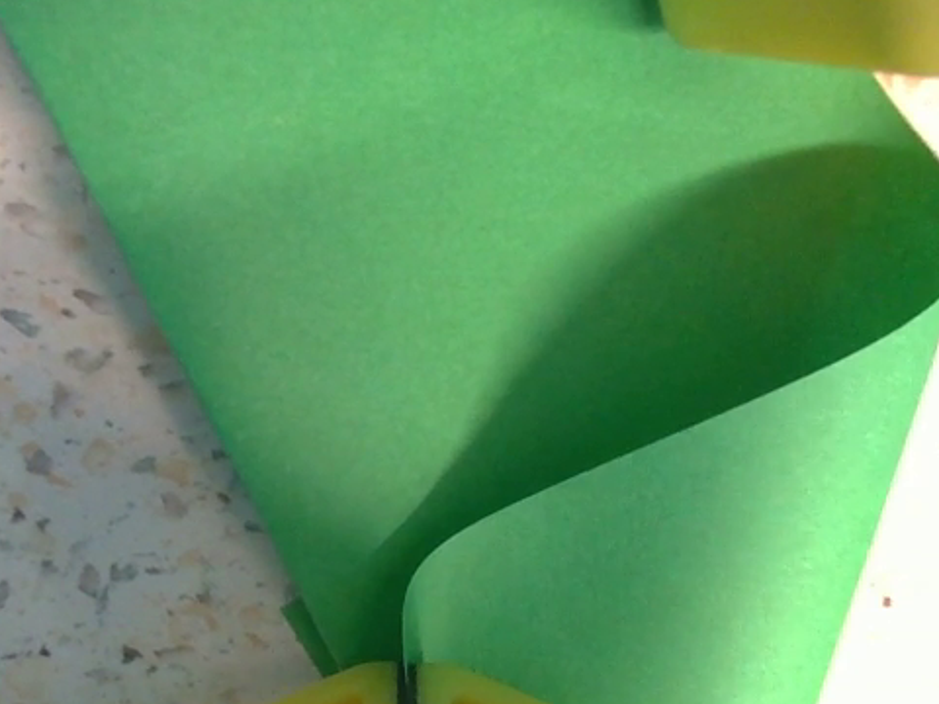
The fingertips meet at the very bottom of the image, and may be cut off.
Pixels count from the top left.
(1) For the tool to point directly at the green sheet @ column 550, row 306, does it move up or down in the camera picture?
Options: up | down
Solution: up
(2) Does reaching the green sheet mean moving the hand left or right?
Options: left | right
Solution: right
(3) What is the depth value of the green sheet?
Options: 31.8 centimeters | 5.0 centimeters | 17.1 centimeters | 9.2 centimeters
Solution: 9.2 centimeters
